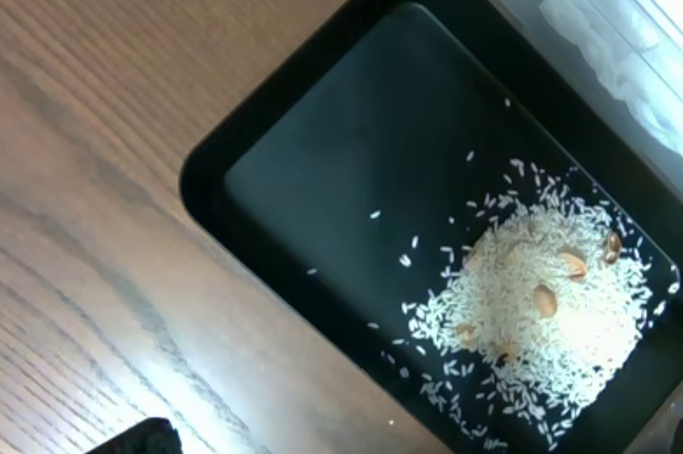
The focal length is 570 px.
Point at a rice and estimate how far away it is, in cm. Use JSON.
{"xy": [535, 308], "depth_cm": 34.0}
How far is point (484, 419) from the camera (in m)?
0.332
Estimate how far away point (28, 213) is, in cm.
28.9
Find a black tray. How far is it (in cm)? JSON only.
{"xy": [334, 158], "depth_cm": 32.1}
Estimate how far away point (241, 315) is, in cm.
30.8
